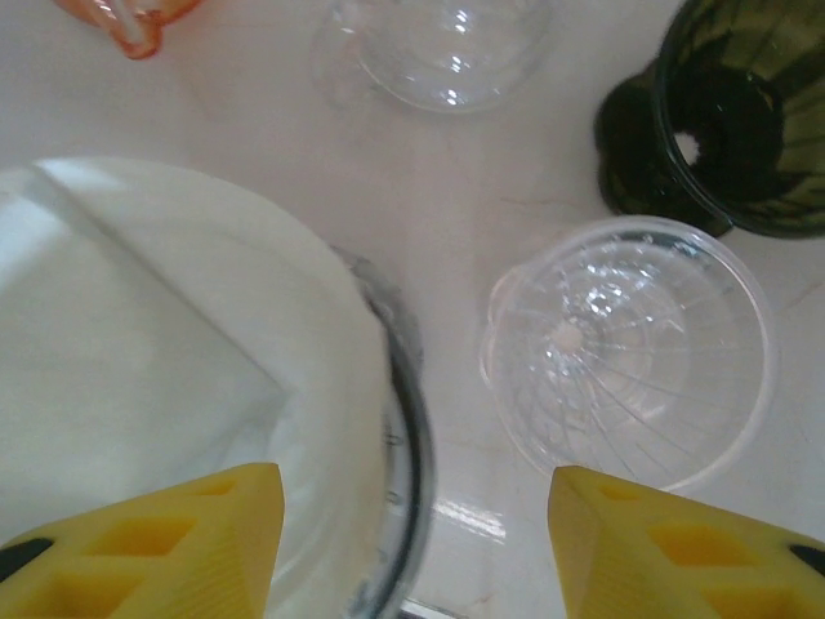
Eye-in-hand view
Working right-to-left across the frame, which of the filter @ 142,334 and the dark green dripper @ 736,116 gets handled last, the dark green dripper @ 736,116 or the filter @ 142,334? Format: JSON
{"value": "the filter"}
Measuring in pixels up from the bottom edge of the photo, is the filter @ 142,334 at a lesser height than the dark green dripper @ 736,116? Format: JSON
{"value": "yes"}
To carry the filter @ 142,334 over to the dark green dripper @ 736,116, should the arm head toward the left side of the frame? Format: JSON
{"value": "no"}
